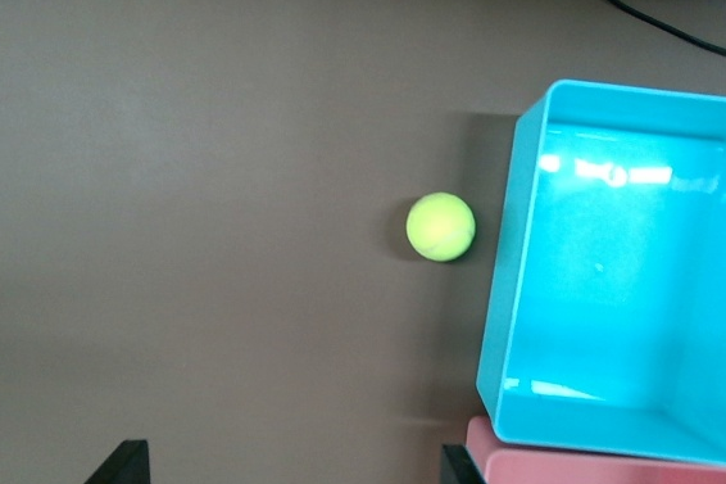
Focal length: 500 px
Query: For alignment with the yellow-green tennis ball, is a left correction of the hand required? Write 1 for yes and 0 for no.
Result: 0
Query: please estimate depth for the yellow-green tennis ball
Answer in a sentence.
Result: The camera is separated from the yellow-green tennis ball by 46.5 cm.
